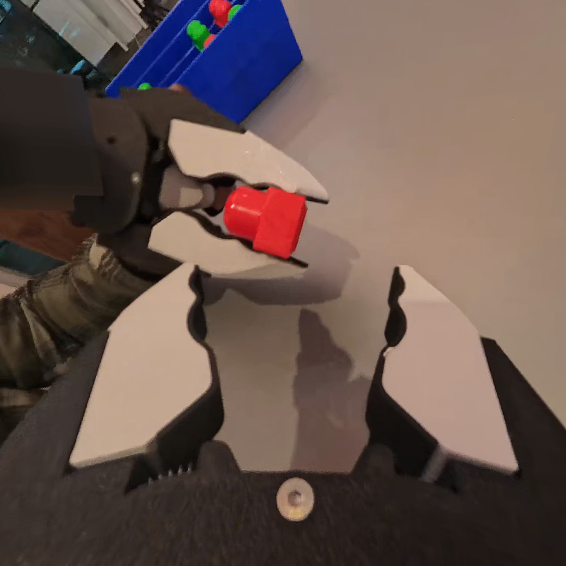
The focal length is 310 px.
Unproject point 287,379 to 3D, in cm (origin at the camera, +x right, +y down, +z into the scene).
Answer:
(0.5, 8.9, 28.1)

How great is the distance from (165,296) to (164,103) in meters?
0.12

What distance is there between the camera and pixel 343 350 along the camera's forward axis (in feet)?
0.86

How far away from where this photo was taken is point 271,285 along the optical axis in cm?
33.1

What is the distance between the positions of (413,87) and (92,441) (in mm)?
393

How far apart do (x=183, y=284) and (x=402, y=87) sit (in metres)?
0.35

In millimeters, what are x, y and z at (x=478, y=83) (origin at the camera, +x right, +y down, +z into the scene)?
(184, -186, 281)

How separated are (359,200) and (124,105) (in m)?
0.21

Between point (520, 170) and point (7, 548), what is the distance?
32.2 cm

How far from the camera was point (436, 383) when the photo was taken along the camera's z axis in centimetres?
7.1

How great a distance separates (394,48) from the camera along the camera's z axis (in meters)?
0.36

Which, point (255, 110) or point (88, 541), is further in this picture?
point (255, 110)

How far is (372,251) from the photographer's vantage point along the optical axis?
280 mm

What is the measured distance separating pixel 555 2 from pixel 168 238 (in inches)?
15.51

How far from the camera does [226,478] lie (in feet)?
0.17

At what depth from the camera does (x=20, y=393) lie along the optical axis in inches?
14.72

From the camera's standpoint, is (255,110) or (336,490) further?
(255,110)

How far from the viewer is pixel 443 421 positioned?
0.06 m

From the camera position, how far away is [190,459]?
0.07m

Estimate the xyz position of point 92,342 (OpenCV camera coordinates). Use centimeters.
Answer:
(-5.1, 1.6, 8.6)
